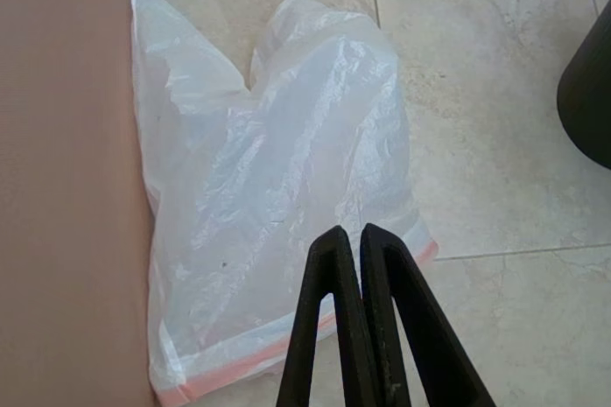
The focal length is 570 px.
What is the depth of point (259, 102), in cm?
58.7
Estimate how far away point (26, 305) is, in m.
0.351
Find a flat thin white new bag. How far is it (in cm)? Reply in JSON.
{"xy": [264, 236], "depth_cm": 58.2}
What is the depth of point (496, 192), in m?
0.727
